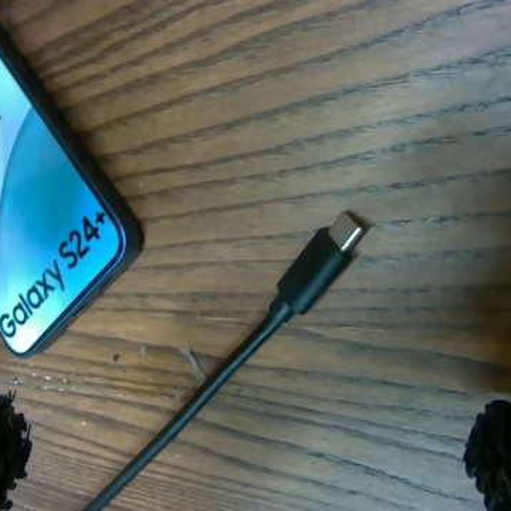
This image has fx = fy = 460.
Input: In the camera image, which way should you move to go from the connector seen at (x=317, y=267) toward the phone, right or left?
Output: left
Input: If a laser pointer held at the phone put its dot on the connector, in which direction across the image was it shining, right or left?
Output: right
